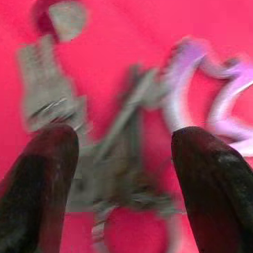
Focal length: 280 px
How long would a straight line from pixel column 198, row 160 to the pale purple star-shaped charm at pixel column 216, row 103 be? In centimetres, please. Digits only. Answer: 6
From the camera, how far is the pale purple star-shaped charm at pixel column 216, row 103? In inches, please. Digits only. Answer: 5
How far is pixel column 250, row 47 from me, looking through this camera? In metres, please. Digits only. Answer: 0.13
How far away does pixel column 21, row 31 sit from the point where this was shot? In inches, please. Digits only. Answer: 5
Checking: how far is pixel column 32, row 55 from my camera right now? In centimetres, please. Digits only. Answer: 13
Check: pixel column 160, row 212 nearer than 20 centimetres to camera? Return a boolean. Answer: True
